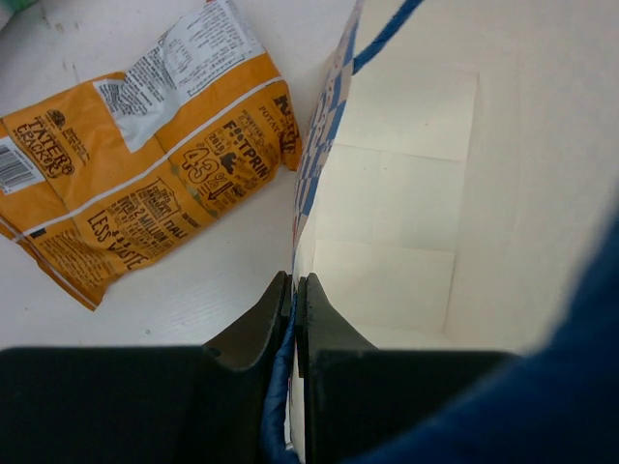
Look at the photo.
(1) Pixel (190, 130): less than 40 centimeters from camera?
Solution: Yep.
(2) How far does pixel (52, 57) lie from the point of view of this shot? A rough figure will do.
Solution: 33 centimeters.
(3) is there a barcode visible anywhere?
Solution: Yes, there is.
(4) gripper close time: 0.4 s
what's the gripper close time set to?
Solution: The gripper close time is 0.4 s.
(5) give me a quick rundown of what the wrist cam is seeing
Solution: An orange packet with dark printing lies on a pale surface at the left. A white item with blue edging and a patch of blue checks fills much of the right side, and black gripper fingers come in from the bottom.
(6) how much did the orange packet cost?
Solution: I can't tell the price of the orange packet from the photo.
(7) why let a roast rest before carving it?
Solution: Resting lets the juices settle back into the meat so fewer run out when it's cut.
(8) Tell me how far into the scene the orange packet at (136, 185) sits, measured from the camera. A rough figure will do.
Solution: 31 centimeters.
